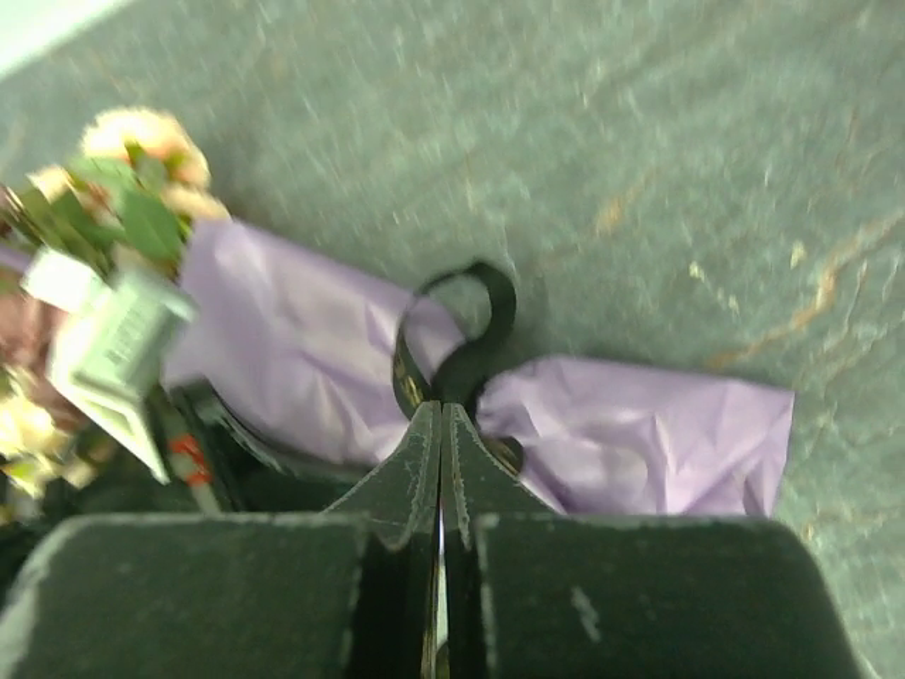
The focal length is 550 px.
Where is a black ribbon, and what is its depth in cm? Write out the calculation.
Location: (460, 378)
Endpoints: (400, 320), (491, 358)
Apparent size = √((491 - 400)² + (358 - 320)²) = 99 px
Physical size ≈ 5.3 cm
Depth = focal length × physical size / apparent size = 550 × 5.3 / 99 = 29.4 cm
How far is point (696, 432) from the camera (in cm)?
25.0
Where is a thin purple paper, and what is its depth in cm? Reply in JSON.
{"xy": [290, 335], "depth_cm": 30.5}
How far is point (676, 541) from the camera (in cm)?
3.3
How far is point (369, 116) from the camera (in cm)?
38.2
